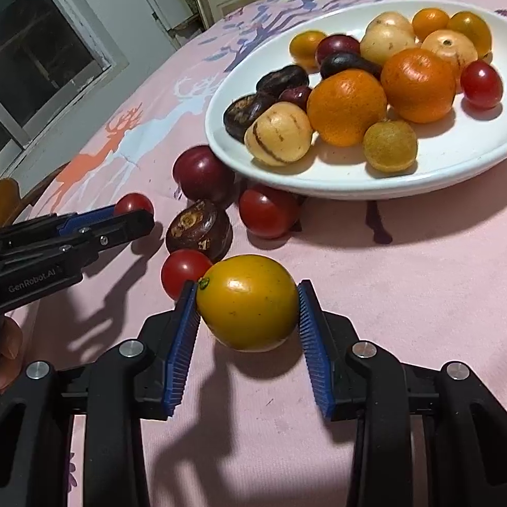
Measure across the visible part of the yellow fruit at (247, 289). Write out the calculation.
Physical span ≈ 3.6 cm
Edges: (247, 254), (247, 352)
Span in pixels = 352 − 254 = 98 px
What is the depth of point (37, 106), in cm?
111.5
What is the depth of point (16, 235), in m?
0.180
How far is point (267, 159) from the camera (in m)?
0.178
